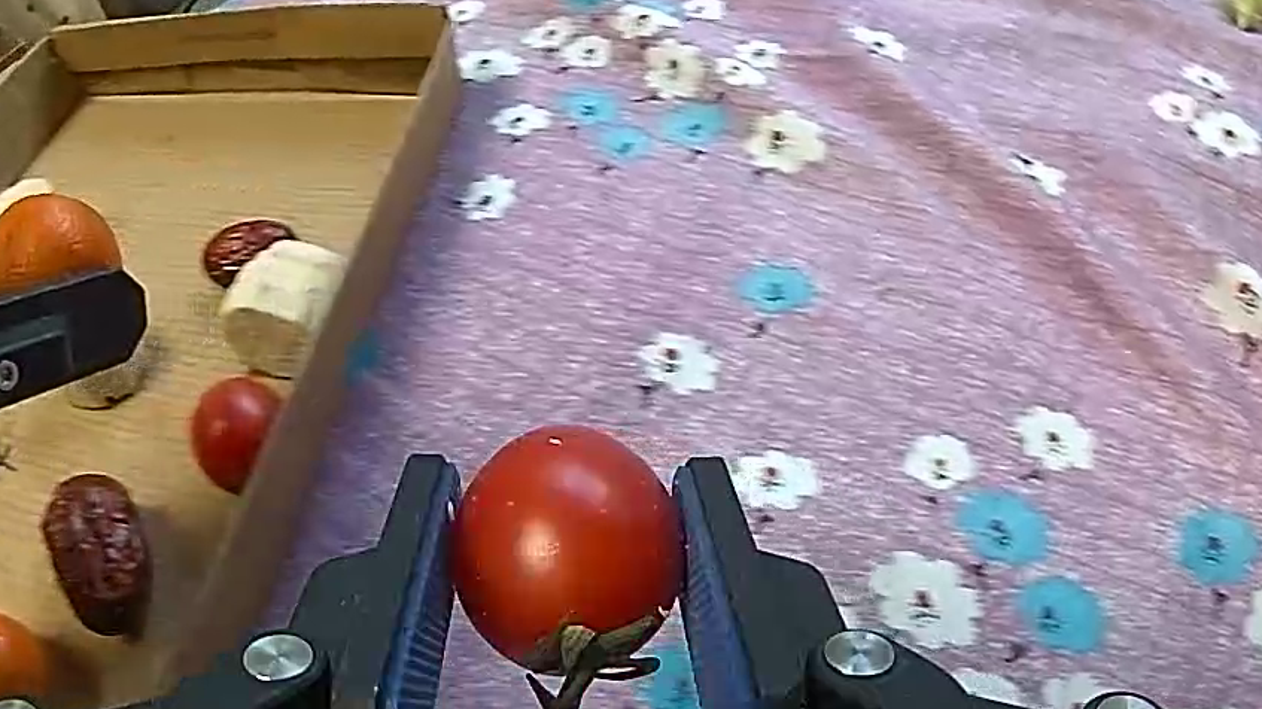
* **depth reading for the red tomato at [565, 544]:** 10.0 centimeters
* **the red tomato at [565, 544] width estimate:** 2.9 centimeters
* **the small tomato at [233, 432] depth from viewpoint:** 22.1 centimeters
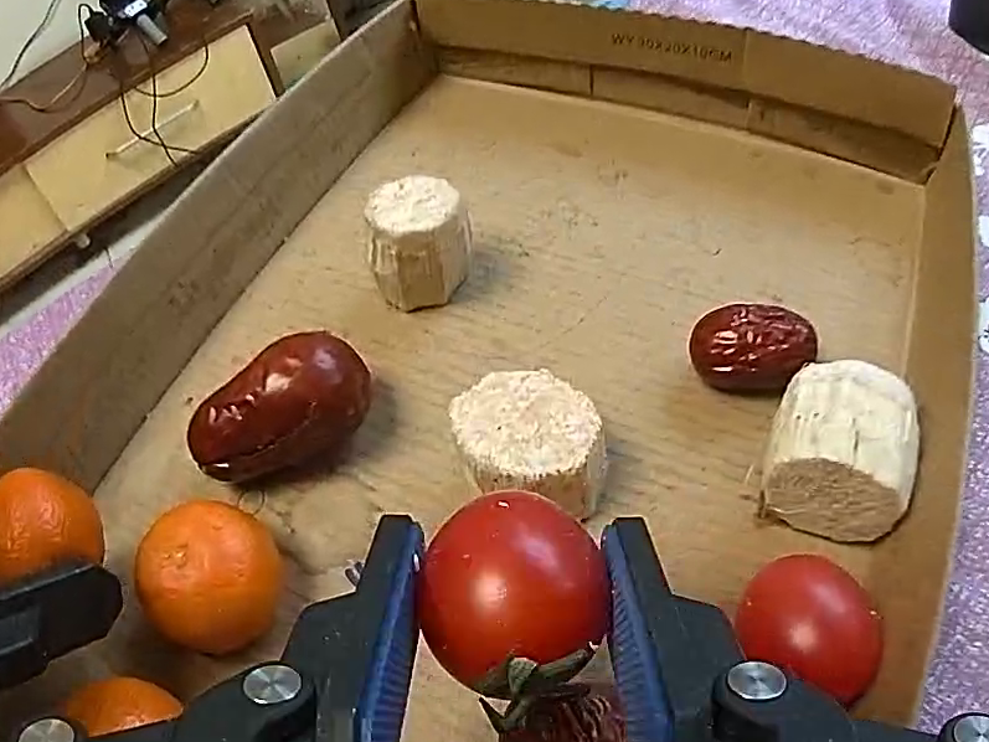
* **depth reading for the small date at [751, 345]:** 17.6 centimeters
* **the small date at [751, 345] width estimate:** 2.3 centimeters
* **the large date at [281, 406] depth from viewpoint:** 16.9 centimeters
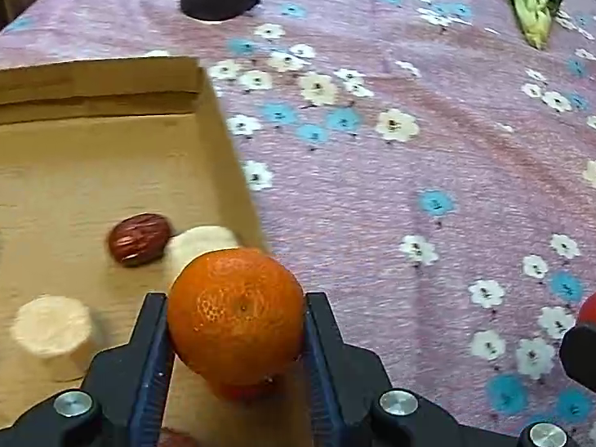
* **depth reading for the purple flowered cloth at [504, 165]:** 29.6 centimeters
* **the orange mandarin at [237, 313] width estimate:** 3.0 centimeters
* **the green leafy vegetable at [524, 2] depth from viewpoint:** 43.4 centimeters
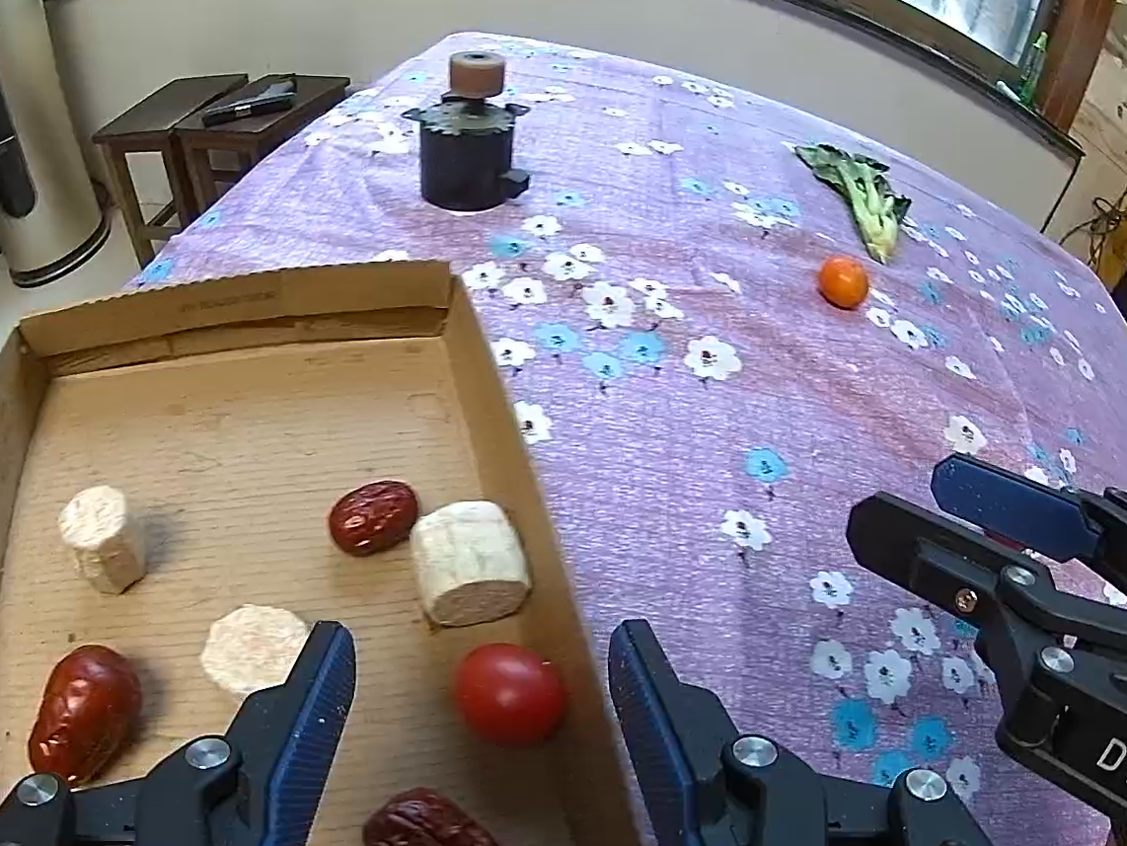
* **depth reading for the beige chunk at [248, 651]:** 15.6 centimeters
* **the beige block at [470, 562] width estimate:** 3.3 centimeters
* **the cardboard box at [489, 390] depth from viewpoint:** 22.3 centimeters
